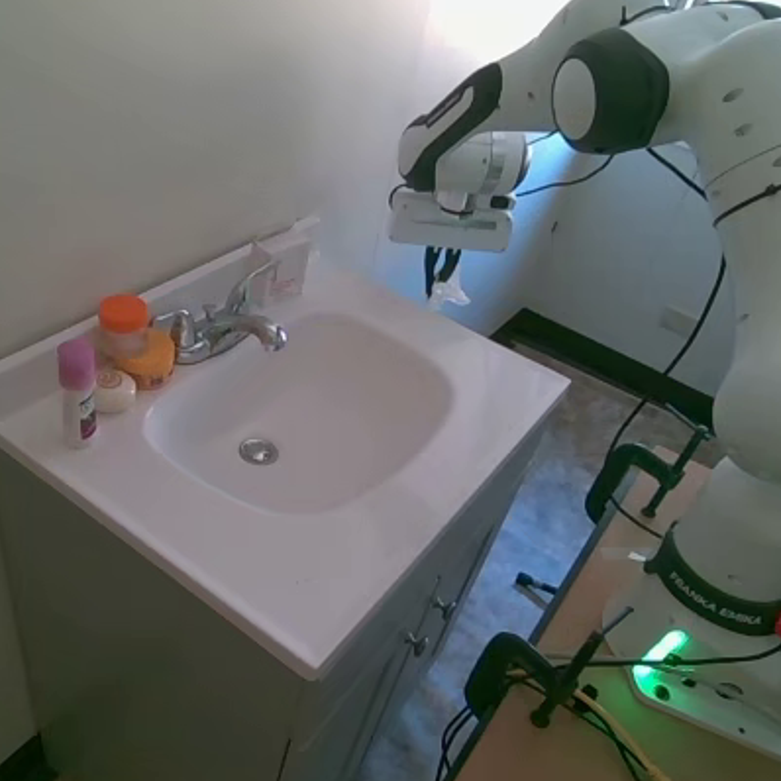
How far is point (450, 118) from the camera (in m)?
0.950
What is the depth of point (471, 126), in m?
0.915
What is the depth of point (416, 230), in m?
1.228
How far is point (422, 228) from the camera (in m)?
1.226
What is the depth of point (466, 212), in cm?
119.9
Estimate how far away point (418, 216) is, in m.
1.215
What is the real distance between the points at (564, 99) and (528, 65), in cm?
5.7
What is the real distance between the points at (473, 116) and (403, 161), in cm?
16.0
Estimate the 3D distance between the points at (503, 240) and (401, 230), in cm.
16.5
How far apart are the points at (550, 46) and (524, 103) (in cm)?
6.0
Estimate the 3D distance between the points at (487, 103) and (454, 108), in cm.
6.7
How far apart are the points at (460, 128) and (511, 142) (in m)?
0.142
